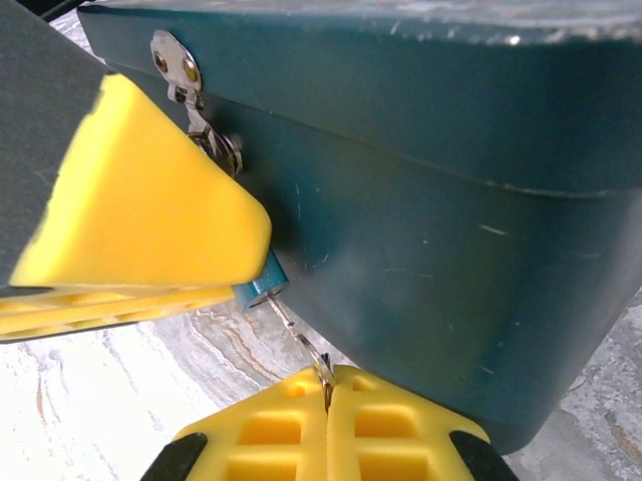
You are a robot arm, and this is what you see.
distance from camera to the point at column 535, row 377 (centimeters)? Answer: 6.7cm
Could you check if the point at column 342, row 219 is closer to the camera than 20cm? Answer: yes
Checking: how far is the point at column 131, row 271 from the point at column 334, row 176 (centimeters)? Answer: 3.7cm
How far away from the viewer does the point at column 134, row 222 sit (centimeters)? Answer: 6.2cm
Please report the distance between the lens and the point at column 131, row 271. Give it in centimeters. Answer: 6.2cm
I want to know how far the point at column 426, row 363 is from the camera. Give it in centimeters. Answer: 7.9cm
